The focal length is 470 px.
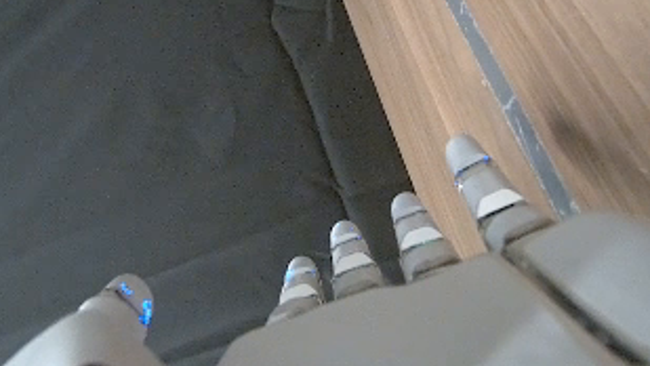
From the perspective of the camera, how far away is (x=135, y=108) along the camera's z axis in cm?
61.6

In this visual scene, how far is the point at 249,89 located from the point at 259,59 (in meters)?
0.046

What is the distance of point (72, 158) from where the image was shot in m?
0.593

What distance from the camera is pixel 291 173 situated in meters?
0.538

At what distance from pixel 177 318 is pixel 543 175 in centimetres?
37.7

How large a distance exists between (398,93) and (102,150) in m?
0.387

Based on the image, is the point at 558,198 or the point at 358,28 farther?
the point at 358,28

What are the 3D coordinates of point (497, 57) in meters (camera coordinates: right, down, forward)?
(0.087, -0.059, 0.248)

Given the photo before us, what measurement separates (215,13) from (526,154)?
0.552 meters

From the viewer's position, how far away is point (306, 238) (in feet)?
1.641

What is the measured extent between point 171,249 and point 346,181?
0.207 m

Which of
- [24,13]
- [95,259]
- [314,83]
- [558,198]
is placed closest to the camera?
[558,198]

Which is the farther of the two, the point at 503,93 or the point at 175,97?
the point at 175,97

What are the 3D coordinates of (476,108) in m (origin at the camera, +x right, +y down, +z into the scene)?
(0.090, -0.042, 0.291)

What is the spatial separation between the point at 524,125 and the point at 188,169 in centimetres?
41.6

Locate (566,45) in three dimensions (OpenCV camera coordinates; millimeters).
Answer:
(92, -49, 189)

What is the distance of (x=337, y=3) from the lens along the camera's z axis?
0.648 meters

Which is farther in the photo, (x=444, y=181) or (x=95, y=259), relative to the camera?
(x=95, y=259)

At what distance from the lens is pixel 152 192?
550 mm

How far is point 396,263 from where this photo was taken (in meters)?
0.478

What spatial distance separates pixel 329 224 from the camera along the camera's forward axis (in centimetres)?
50.4

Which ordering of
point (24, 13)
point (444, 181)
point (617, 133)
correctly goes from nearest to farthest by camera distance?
point (617, 133)
point (444, 181)
point (24, 13)

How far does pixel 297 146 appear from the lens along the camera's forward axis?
553 mm
